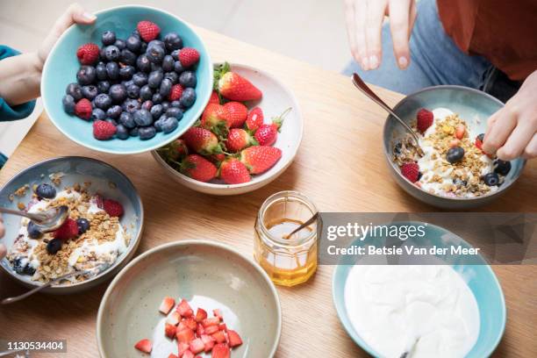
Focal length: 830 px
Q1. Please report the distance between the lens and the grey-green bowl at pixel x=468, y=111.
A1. In this image, the depth of the grey-green bowl at pixel x=468, y=111 is roughly 92.5 cm.

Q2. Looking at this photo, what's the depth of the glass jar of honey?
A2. Measured from the camera, the glass jar of honey is 80.6 cm away.

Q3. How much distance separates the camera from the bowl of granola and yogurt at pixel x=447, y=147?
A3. Seen from the camera, the bowl of granola and yogurt at pixel x=447, y=147 lies at a depth of 88.7 cm.

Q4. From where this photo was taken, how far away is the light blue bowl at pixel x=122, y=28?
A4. The distance between the lens and the light blue bowl at pixel x=122, y=28 is 87.1 cm.

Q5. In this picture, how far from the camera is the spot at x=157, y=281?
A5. The image puts the spot at x=157, y=281 at a depth of 81.7 cm.

